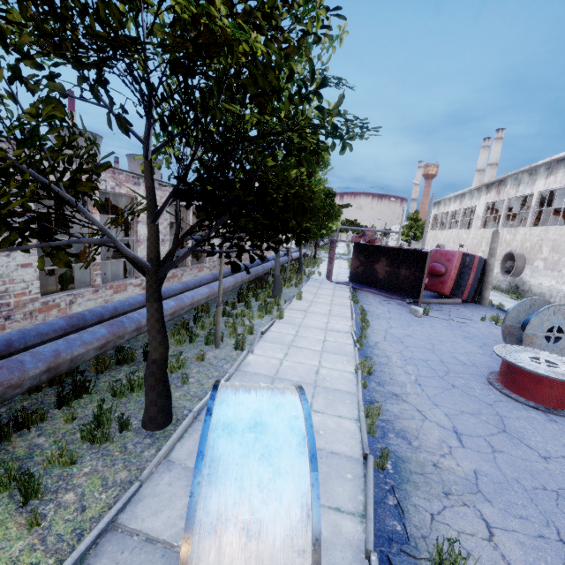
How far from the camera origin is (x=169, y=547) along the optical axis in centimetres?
316

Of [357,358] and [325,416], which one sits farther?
[357,358]

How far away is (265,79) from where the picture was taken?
308cm

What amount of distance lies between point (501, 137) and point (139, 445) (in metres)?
96.3

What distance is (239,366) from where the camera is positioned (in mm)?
7312

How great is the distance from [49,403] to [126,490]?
2770 millimetres

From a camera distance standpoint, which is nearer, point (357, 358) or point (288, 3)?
point (288, 3)

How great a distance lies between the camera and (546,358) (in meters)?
7.49

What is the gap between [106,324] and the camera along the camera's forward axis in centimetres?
594

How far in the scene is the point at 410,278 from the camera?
17.5 meters

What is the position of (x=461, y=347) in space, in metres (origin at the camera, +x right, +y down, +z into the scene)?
(6.46, 2.34, 10.20)

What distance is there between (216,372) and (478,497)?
535 centimetres

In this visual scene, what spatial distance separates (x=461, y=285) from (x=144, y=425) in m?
18.8

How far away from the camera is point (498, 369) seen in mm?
8641

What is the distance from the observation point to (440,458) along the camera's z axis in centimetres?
485

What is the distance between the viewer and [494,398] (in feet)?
22.8

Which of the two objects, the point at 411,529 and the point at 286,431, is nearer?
the point at 286,431

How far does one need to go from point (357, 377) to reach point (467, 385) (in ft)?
10.00

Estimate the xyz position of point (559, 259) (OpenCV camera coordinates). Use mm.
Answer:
(17665, -1437, 18031)

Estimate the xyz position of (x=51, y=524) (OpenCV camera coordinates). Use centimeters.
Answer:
(-268, 281, 328)

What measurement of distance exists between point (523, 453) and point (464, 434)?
3.07 feet

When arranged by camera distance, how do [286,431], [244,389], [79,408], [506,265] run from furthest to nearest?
1. [506,265]
2. [79,408]
3. [244,389]
4. [286,431]

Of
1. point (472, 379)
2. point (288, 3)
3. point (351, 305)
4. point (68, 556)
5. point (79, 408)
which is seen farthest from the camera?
point (351, 305)
